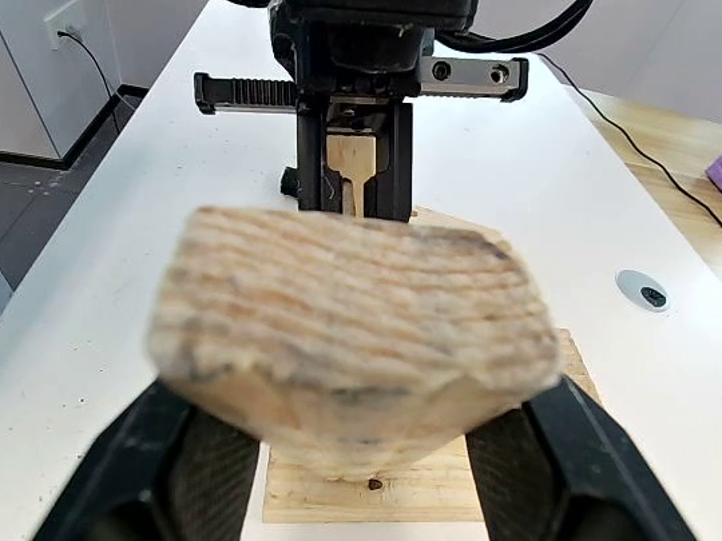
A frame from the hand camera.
<question>Does the gap between the lens and the point at column 380, row 520 exceed 30 cm?</question>
<answer>nope</answer>
<question>How much further from the camera does the point at column 130, row 381 appear to be than the point at column 506, row 327, in centimeters?</question>
<answer>18.7 cm</answer>
<question>camera to the point at column 600, row 267 distance pls
Give it in centimeters.</question>
<answer>40.8 cm</answer>
<question>Compute the depth of the point at column 379, row 478 in camera coordinates. Give it in centimeters.</question>
<answer>23.3 cm</answer>
